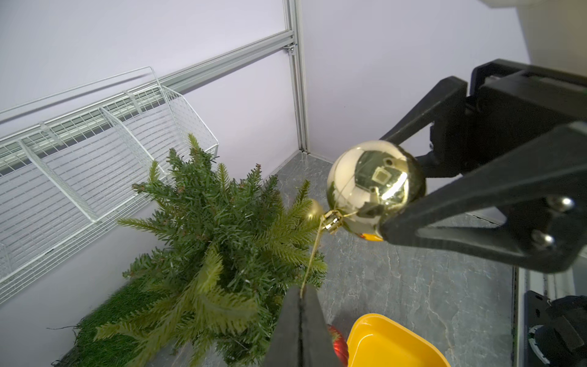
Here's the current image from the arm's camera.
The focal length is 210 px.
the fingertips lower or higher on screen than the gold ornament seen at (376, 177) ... Lower.
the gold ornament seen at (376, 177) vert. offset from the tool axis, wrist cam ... 4.2 cm up.
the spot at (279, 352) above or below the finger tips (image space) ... Below.
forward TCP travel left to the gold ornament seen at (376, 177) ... 3.1 cm.
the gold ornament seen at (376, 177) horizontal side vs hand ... Right.
